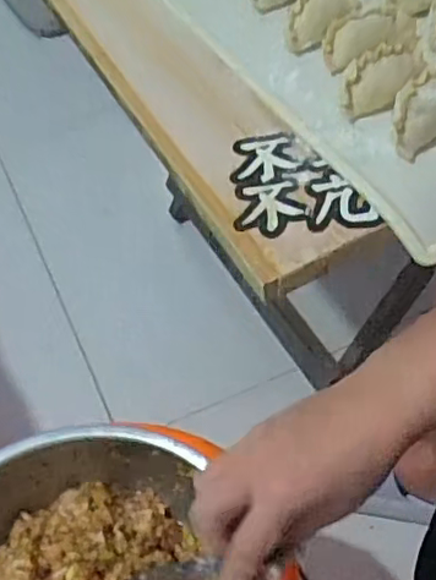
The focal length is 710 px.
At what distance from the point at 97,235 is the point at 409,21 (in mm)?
603

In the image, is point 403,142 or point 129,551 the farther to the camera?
point 129,551

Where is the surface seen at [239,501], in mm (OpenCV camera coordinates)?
(11, 113, 371)

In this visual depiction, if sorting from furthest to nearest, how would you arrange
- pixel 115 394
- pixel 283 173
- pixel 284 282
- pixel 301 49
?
pixel 115 394
pixel 301 49
pixel 283 173
pixel 284 282

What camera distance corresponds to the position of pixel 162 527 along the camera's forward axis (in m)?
0.475

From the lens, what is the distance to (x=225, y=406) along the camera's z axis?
0.908m

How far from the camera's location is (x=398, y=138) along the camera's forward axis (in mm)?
376

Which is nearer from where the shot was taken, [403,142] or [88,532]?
[403,142]

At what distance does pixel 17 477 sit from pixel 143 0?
31.8cm

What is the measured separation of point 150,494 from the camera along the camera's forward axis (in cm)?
49.8

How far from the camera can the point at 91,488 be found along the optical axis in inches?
19.36

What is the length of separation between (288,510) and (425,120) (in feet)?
0.703

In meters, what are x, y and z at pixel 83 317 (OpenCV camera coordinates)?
(-0.184, 0.041, 1.009)

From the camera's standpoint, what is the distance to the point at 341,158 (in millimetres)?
387

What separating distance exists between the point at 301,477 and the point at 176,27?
289 mm

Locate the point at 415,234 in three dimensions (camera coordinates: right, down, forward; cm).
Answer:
(9.8, -2.7, 35.2)

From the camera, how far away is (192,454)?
45.2 centimetres

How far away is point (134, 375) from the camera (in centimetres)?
103.0

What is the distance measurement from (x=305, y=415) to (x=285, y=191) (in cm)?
11.7

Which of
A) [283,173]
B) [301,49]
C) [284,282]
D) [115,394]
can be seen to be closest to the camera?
[284,282]

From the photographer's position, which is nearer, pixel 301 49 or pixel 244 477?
pixel 244 477

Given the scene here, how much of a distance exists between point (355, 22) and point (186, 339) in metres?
0.649

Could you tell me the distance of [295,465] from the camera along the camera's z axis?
35.7 cm
